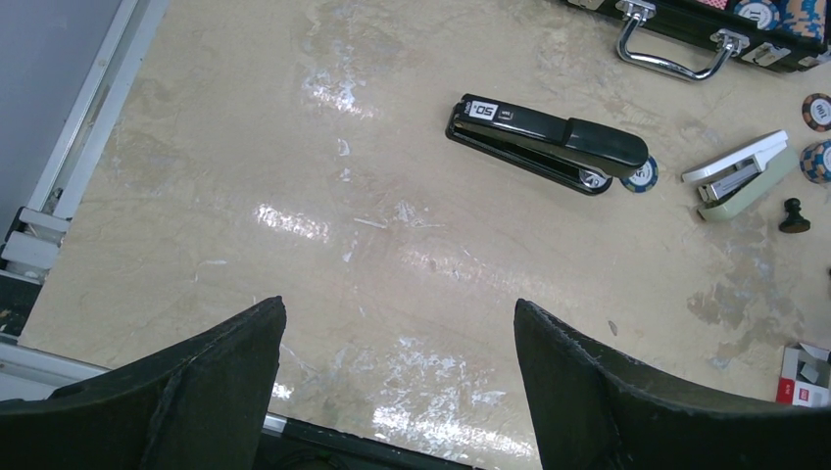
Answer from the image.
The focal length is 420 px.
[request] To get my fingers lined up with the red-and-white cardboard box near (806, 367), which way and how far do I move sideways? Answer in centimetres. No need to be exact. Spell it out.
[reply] Right: thirty-six centimetres.
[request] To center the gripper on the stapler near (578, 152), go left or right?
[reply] Right.
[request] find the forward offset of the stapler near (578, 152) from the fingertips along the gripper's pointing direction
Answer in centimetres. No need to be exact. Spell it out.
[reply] Seventeen centimetres.
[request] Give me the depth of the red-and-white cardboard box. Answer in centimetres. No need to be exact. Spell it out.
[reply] Thirty-eight centimetres.
